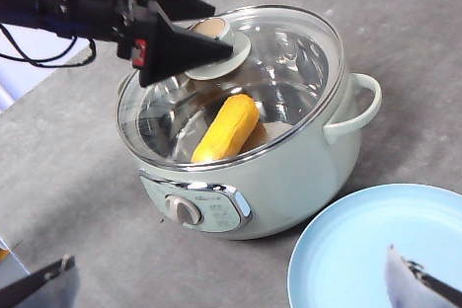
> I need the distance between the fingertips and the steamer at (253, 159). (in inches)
My estimate: 10 in.
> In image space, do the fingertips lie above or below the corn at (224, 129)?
In the picture, the fingertips are below the corn at (224, 129).
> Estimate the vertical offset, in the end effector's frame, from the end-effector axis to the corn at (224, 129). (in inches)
It's 2 in down.
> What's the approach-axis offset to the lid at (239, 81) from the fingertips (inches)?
I'd say 17 in.
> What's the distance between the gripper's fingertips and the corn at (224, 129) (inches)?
roughly 14 in
